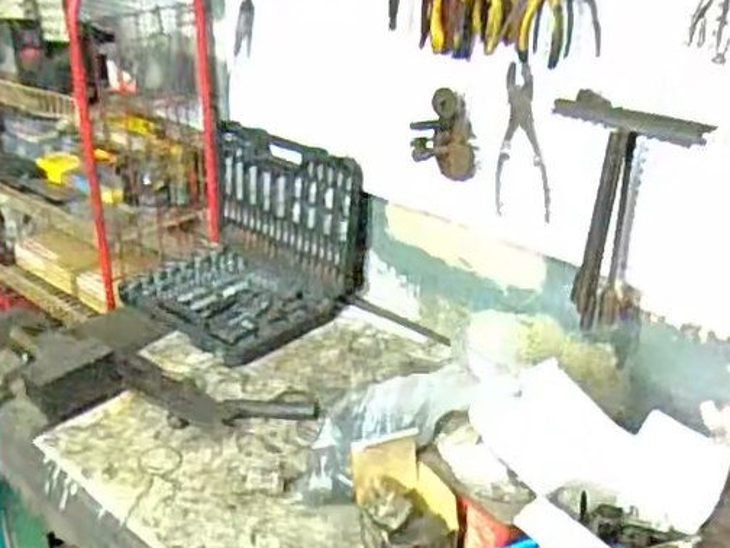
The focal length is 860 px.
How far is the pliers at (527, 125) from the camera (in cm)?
129.2
